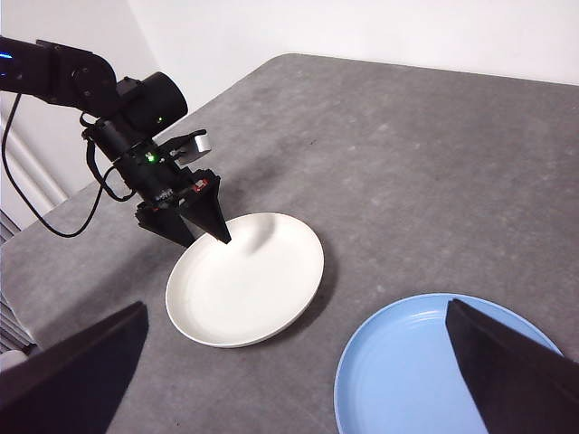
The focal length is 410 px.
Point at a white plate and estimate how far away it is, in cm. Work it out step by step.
Location: (236, 293)
Opposite edges: (172, 321), (319, 240)
Size in pixels = √((319 − 172)² + (321 − 240)²) = 168 px
Real size ≈ 19.6 cm
Distance = focal length × real size ÷ size in pixels = 410 × 19.6 ÷ 168 = 47.8 cm
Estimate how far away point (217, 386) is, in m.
0.427
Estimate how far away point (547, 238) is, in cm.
45.9
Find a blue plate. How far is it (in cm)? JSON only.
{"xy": [399, 384], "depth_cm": 38.1}
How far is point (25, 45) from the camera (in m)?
0.373
